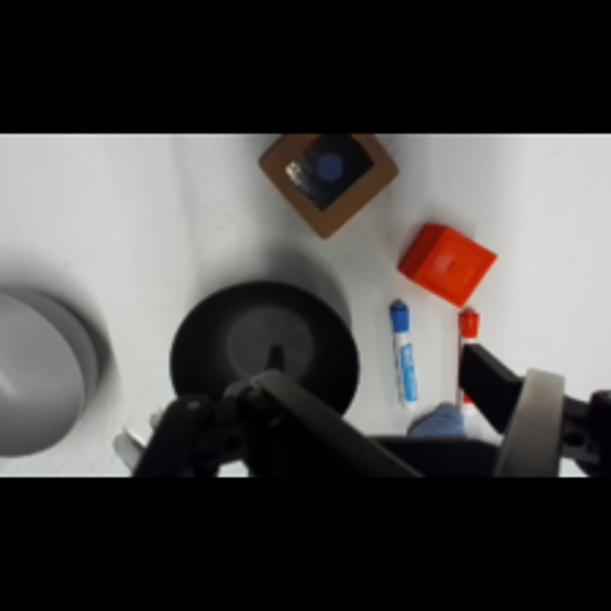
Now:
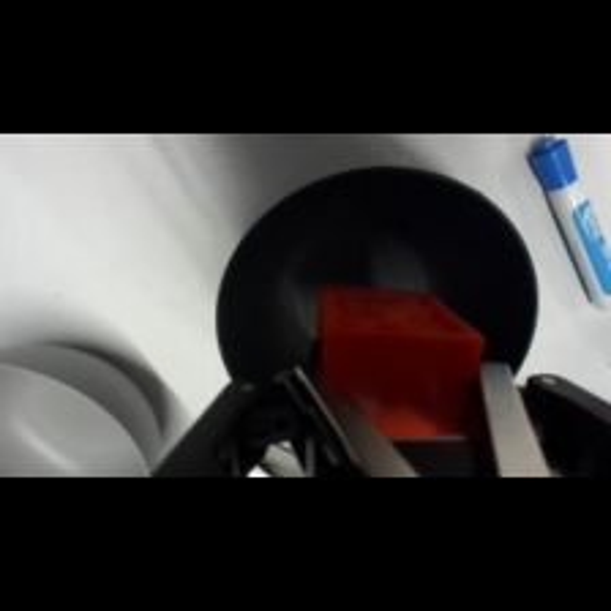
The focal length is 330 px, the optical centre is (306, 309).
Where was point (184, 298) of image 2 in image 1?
[157, 303]
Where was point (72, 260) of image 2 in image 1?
[90, 247]
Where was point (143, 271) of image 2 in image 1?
[137, 275]
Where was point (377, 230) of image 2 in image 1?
[296, 313]
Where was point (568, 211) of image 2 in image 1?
[400, 346]
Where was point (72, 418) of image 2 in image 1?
[25, 352]
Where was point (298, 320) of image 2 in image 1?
[227, 346]
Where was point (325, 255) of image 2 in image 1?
[260, 314]
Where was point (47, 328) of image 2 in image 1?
[45, 282]
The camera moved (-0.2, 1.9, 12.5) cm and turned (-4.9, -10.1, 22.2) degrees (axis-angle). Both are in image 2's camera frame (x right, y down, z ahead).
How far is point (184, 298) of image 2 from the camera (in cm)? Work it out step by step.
In image 1: (157, 303)
Lens distortion: small
Corrected for the turn = (157, 303) rotated by (4.9, 10.1, -22.2) degrees = (224, 319)
Parallax in x = 224 - 184 = 40 px
Pixels from centre = 224 - 306 = -82 px
Depth = (focal length * move right - pixels from centre * move ahead) / parallax = (330 * (-0.2) - (-82) * 12.5) / 40 = (-66 - (-1025)) / 40 = 959 / 40 = 24.0 cm
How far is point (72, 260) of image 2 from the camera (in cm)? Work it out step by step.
In image 1: (90, 247)
Lens distortion: small
Corrected for the turn = (90, 247) rotated by (4.9, 10.1, -22.2) degrees = (151, 294)
Parallax in x = 151 - 72 = 79 px
Pixels from centre = 151 - 306 = -155 px
Depth = (focal length * move right - pixels from centre * move ahead) / parallax = (330 * (-0.2) - (-155) * 12.5) / 79 = (-66 - (-1937.5)) / 79 = 1871.5 / 79 = 23.7 cm
